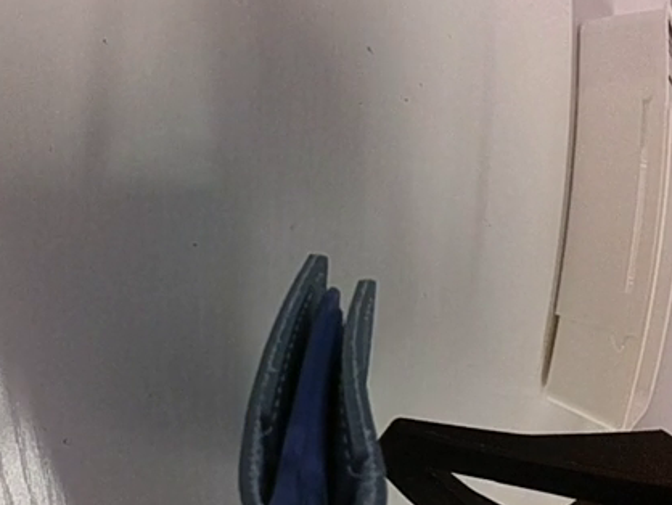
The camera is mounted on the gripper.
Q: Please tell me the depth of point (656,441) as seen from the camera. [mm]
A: Looks like 122 mm.
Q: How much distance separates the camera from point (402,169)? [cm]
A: Point (402,169) sits about 19.2 cm away.
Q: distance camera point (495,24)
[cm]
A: 23.1 cm from the camera.
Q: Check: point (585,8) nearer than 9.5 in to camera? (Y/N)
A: N
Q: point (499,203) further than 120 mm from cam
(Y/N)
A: Y
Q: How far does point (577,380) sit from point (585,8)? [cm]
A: About 24.3 cm, straight-line.
